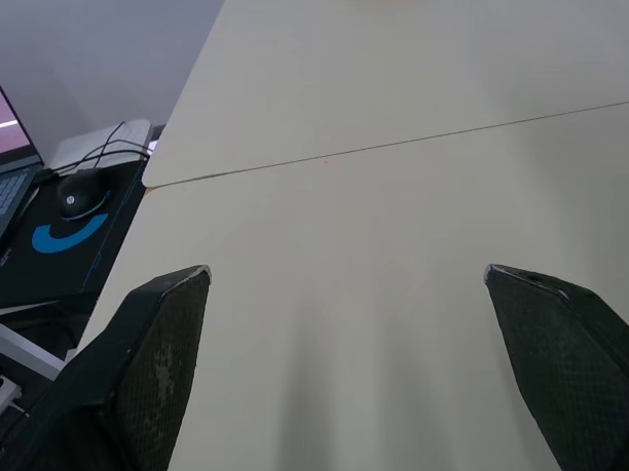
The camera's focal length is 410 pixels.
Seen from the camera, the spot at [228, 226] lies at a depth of 9 inches.
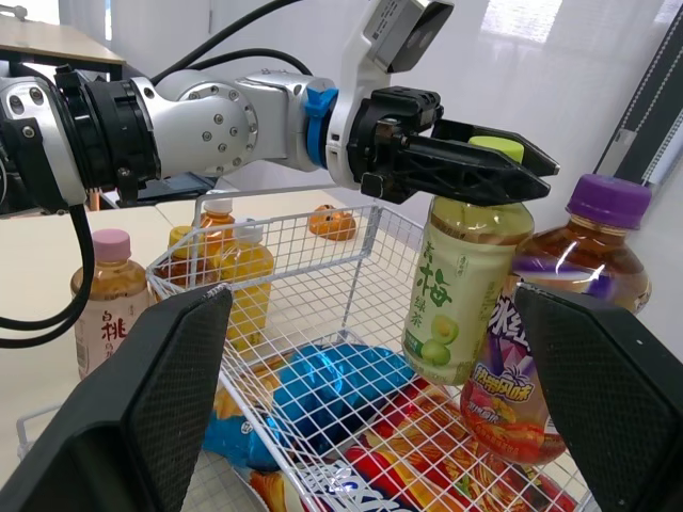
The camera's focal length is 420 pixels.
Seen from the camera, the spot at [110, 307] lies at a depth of 13 inches.
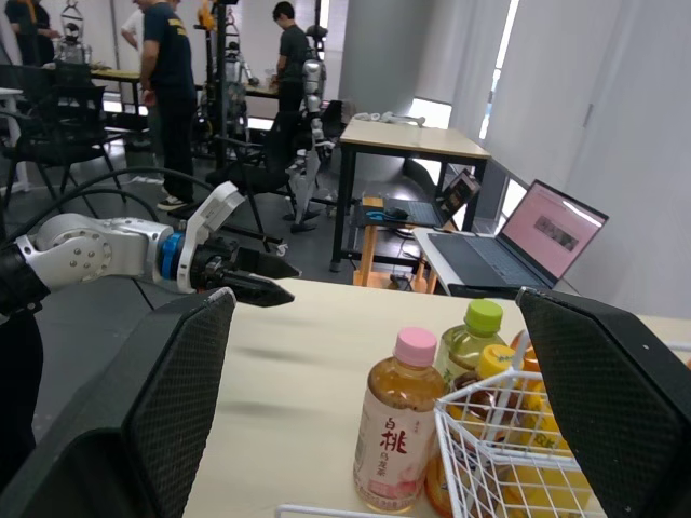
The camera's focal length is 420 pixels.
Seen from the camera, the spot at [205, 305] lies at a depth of 3 inches.
